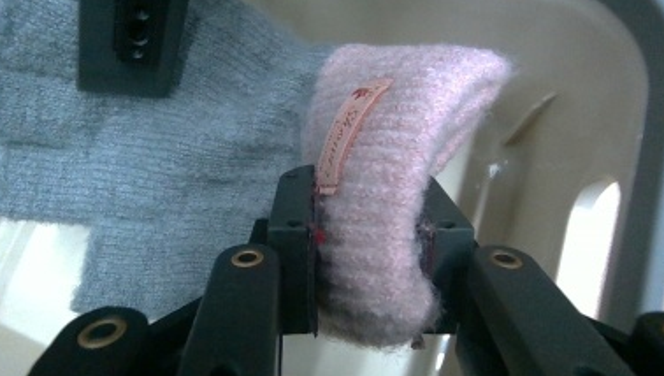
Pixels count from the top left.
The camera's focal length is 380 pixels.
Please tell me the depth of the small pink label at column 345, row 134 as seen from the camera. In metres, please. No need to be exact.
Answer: 0.09 metres.
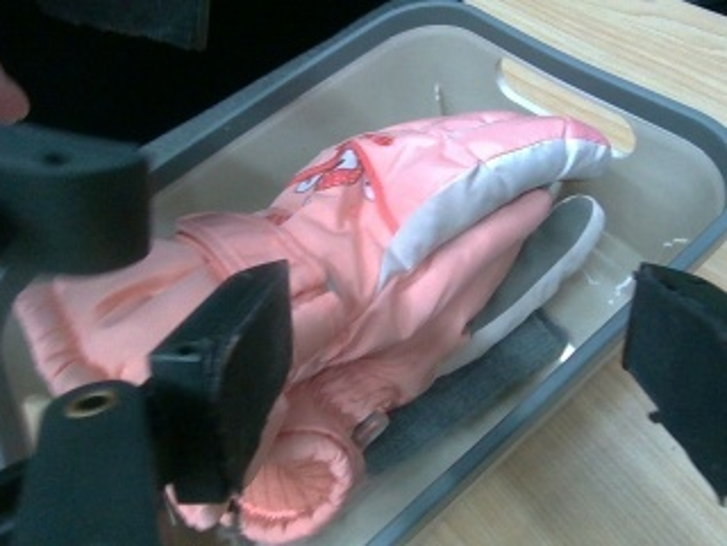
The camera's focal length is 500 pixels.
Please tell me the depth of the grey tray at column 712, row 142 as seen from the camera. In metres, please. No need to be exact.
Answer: 0.17 metres.
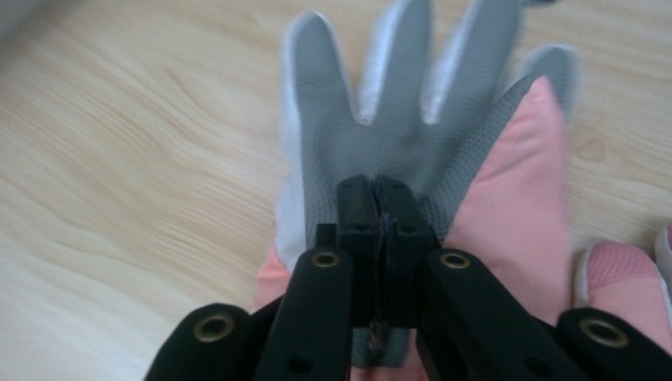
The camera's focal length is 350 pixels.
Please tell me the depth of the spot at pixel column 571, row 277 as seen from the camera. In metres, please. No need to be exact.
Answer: 0.12 metres.
